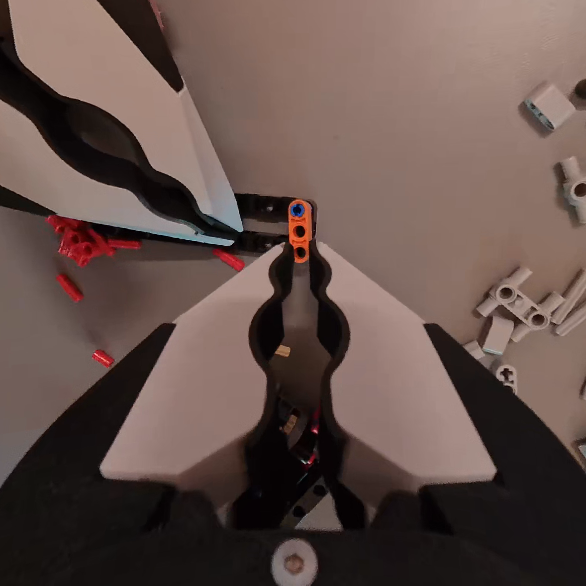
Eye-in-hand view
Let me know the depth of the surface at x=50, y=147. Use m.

0.117 m

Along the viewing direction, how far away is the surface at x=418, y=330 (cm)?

9.3 cm

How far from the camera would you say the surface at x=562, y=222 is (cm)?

15.0 cm

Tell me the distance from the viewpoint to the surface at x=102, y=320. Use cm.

21.1 cm

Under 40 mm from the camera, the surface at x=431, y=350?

No

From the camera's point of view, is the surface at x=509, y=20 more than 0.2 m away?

No

